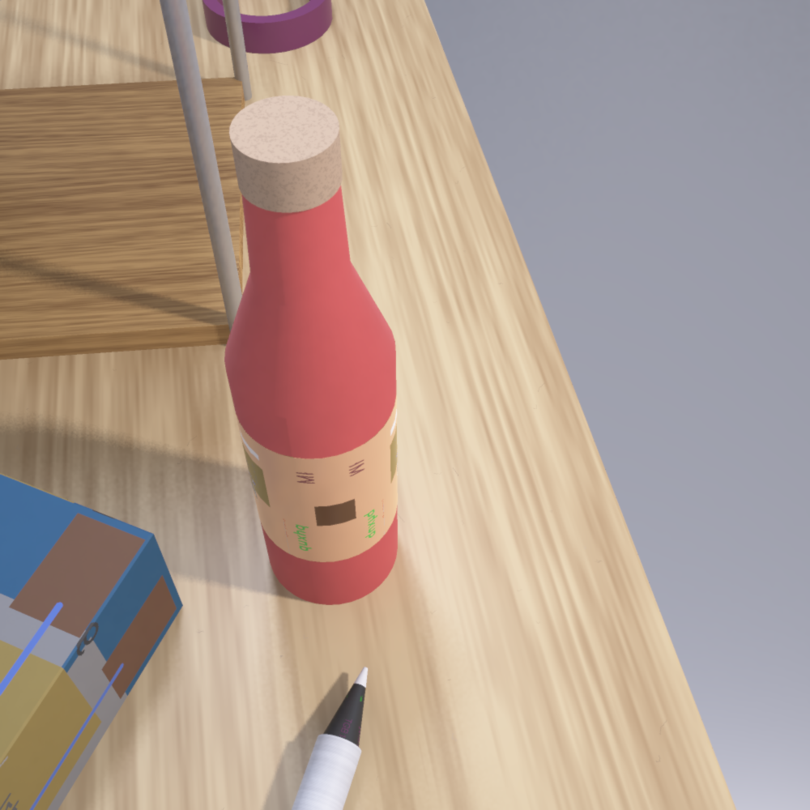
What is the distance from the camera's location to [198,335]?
1.683ft

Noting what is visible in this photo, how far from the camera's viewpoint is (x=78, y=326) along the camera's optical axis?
19.95 inches

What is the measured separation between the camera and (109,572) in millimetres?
364

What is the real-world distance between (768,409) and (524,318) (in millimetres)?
1164

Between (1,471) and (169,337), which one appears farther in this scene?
(169,337)

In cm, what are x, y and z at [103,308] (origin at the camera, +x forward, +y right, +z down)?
(51.5, -16.3, -5.2)

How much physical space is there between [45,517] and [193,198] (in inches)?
10.06

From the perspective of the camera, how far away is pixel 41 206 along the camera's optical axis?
22.26 inches

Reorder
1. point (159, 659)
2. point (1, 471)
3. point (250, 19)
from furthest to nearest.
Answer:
1. point (250, 19)
2. point (1, 471)
3. point (159, 659)

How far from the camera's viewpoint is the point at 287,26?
67.7 cm

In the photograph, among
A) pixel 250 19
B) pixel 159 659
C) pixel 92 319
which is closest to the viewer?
pixel 159 659

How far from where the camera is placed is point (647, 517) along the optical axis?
1.441 m

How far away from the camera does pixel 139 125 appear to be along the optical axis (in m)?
0.613

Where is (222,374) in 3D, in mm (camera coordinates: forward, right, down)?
(507, -97, -16)

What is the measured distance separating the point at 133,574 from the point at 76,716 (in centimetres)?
5.6

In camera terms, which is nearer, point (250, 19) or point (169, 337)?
point (169, 337)

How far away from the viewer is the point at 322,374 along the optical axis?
12.14 inches

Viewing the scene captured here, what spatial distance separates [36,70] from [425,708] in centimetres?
53.1

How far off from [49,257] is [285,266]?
30.8 cm

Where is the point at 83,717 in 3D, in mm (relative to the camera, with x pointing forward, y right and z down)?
(367, -124, 120)

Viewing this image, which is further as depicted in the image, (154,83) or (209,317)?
(154,83)

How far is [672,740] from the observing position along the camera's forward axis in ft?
1.278

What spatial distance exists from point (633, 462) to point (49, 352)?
113.9 cm
